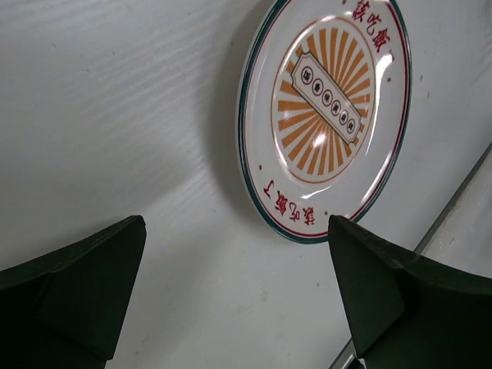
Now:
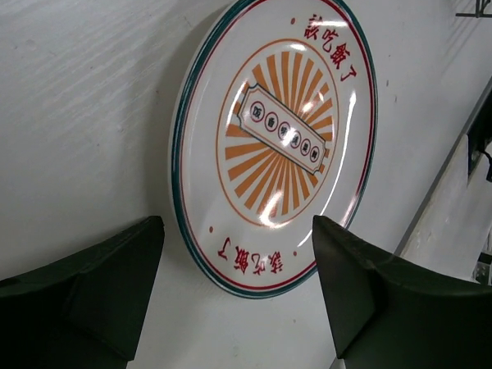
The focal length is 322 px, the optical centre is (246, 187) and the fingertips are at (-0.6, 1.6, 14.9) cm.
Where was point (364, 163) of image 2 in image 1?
[394, 145]
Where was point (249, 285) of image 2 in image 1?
[286, 227]
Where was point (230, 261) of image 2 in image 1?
[272, 201]
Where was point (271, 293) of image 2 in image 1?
[304, 240]
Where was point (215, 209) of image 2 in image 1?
[265, 151]
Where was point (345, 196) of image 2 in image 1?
[372, 173]
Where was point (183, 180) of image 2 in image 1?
[245, 116]
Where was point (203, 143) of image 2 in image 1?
[262, 92]
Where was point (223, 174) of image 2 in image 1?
[274, 123]
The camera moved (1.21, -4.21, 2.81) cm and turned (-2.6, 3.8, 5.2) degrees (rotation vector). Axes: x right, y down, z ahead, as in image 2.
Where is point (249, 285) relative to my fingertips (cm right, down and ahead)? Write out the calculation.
Match in image 1: (286, 227)
Lens distortion: small
Without the rotation = (286, 227) rotated by (2.6, -3.8, -5.2) degrees = (267, 209)
Shift in y = 209 − 285 = -76 px
Pixels from centre = 209 − 187 = 22 px
Depth = (focal length × move down − pixels from centre × move ahead) / shift = (322 × (-4.21) − 22 × 2.81) / (-76) = (-1355.62 − 61.82) / (-76) = -1417.44 / (-76) = 18.7 cm
Right of the camera = (x − centre x) × depth / focal length = (249 − 246) × 18.7 / 322 = 0.2 cm
Down from the camera = (y − centre y) × depth / focal length = (285 − 187) × 18.7 / 322 = 5.7 cm
Offset = (right, down, depth) − fingertips = (0.2, 5.7, 18.7) − (-0.6, 1.6, 14.9) = (0.8, 4.1, 3.8) cm
Is that point where the fingertips would close? no
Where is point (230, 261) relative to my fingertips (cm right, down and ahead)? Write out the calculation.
Match in image 1: (272, 201)
Lens distortion: small
Without the rotation = (272, 201) rotated by (2.6, -3.8, -5.2) degrees = (251, 185)
Shift in y = 185 − 261 = -76 px
Pixels from centre = 185 − 187 = -2 px
Depth = (focal length × move down − pixels from centre × move ahead) / shift = (322 × (-4.21) − (-2) × 2.81) / (-76) = (-1355.62 − (-5.62)) / (-76) = -1350 / (-76) = 17.8 cm
Right of the camera = (x − centre x) × depth / focal length = (230 − 246) × 17.8 / 322 = -0.9 cm
Down from the camera = (y − centre y) × depth / focal length = (261 − 187) × 17.8 / 322 = 4.1 cm
Offset = (right, down, depth) − fingertips = (-0.9, 4.1, 17.8) − (-0.6, 1.6, 14.9) = (-0.3, 2.5, 2.9) cm
Is that point where the fingertips would close? no
